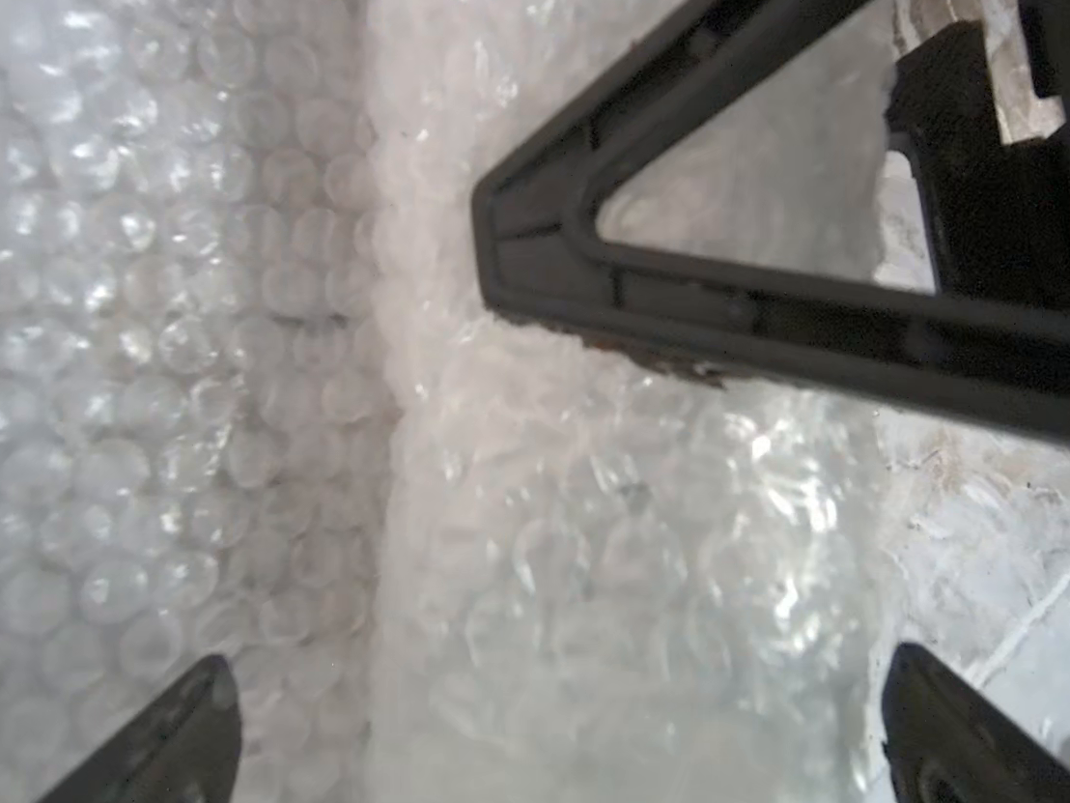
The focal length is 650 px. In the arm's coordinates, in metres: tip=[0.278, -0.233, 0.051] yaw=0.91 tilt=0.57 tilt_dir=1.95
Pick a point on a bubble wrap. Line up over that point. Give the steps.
Bubble wrap: pixel (16, 411)
Spot straight below the gripper: (493, 578)
Error right in the picture: about -0.082 m
Error up in the picture: about 0.036 m
Picture right, in the arm's axes = (cos(yaw), sin(yaw)) = (cos(0.91), sin(0.91)) = (0.614, 0.790)
Picture up, in the arm's axes = (-sin(yaw), cos(yaw)) = (-0.790, 0.614)
Move = error right * picture right + error up * picture up = -0.082 * (0.614, 0.790) + 0.036 * (-0.790, 0.614) = (-0.079, -0.043) m
Goal = tip + move = (0.278, -0.233) + (-0.079, -0.043) = (0.199, -0.276) m
Distance to move = sqrt((-0.079)^2 + (-0.043)^2) = 0.090 m
Lined up already (within 0.02 m)? 0.090 >= 0.02, so no
